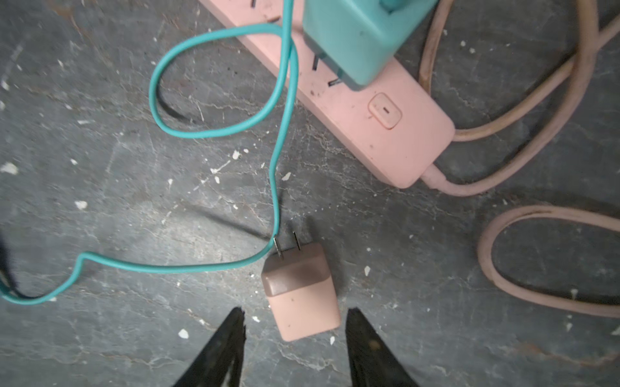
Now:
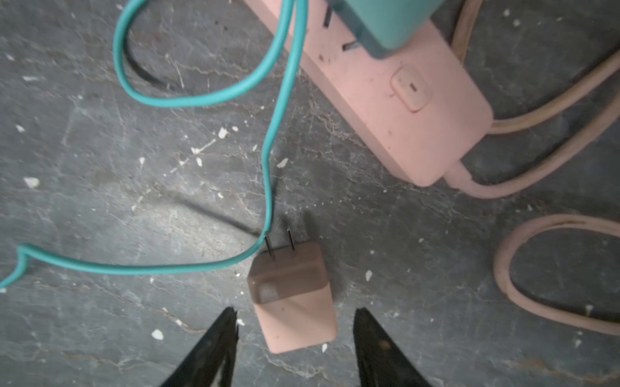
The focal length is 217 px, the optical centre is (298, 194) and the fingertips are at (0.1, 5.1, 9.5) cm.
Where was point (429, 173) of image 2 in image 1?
[407, 177]
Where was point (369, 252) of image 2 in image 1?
[366, 250]
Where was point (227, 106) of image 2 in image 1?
[239, 133]
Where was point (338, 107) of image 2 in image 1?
[329, 128]
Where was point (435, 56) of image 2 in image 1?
[402, 85]
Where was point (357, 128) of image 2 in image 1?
[347, 144]
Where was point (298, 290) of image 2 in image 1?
[305, 283]
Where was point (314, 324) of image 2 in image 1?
[321, 314]
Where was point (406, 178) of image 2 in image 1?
[389, 183]
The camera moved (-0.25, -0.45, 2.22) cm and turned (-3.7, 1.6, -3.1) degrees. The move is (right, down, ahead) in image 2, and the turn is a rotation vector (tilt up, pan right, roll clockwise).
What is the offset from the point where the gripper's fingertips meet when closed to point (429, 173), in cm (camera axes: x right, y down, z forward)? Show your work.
Match in image 1: (407, 177)
Lens distortion: small
Corrected for the turn = (407, 177) rotated by (3.7, -1.6, 3.1) degrees = (401, 169)
Parallax in x = 401 - 429 = -28 px
Pixels from centre = 401 - 298 = 103 px
Depth = (focal length * move right - pixels from centre * move ahead) / parallax = (217 * (-0.25) - 103 * 2.22) / (-28) = (-54.25 - 228.66) / (-28) = -282.91 / (-28) = 10.1 cm
Right of the camera = (x - centre x) * depth / focal length = (429 - 298) * 10.1 / 217 = 6.1 cm
Down from the camera = (y - centre y) * depth / focal length = (173 - 194) * 10.1 / 217 = -1.0 cm
From the fingertips = (right, down, depth) - fingertips = (6.1, -1.0, 10.1) - (0.1, 5.1, 9.5) = (6.0, -6.1, 0.6) cm
If I closed now, would that point be between the fingertips? no
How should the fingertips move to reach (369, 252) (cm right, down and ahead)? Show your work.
Match in image 1: (366, 250)
Lens distortion: small
Corrected for the turn = (366, 250) rotated by (3.7, -1.6, 3.1) degrees = (356, 238)
Parallax in y = 238 - 252 = -14 px
Pixels from centre = 238 - 194 = 44 px
Depth = (focal length * move down - pixels from centre * move ahead) / parallax = (217 * (-0.45) - 44 * 2.22) / (-14) = (-97.65 - 97.68) / (-14) = -195.33 / (-14) = 14.0 cm
Right of the camera ≈ 4.5 cm
Down from the camera ≈ 3.5 cm
From the fingertips = (right, down, depth) - fingertips = (4.5, 3.5, 14.0) - (0.1, 5.1, 9.5) = (4.4, -1.6, 4.5) cm
If I closed now, would that point be between the fingertips? no
